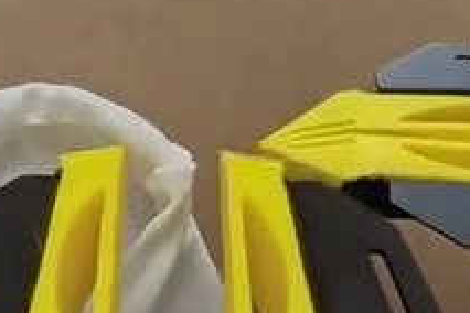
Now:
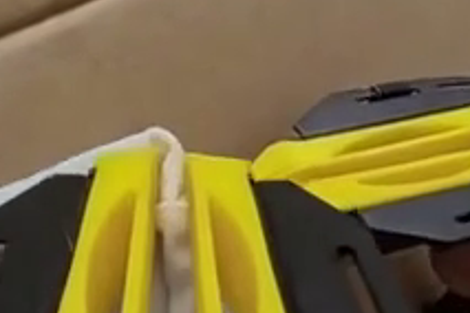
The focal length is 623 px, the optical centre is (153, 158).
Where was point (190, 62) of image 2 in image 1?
[152, 9]
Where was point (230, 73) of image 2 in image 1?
[196, 23]
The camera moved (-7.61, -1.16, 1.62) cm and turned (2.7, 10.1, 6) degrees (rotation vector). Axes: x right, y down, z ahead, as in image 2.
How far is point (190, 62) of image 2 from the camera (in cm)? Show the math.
Match in image 1: (152, 9)
Lens distortion: small
Corrected for the turn = (152, 9) rotated by (-2.7, -10.1, -6) degrees = (27, 44)
Parallax in x = 27 - 190 = -163 px
Pixels from centre = 27 - 153 = -126 px
Depth = (focal length × move right - pixels from centre × move ahead) / parallax = (623 × (-7.61) - (-126) × 1.62) / (-163) = (-4741.03 - (-204.12)) / (-163) = -4536.91 / (-163) = 27.8 cm
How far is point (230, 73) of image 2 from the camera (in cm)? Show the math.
Match in image 1: (196, 23)
Lens distortion: small
Corrected for the turn = (196, 23) rotated by (-2.7, -10.1, -6) degrees = (73, 55)
Parallax in x = 73 - 230 = -157 px
Pixels from centre = 73 - 153 = -80 px
Depth = (focal length × move right - pixels from centre × move ahead) / parallax = (623 × (-7.61) - (-80) × 1.62) / (-157) = (-4741.03 - (-129.6)) / (-157) = -4611.43 / (-157) = 29.4 cm
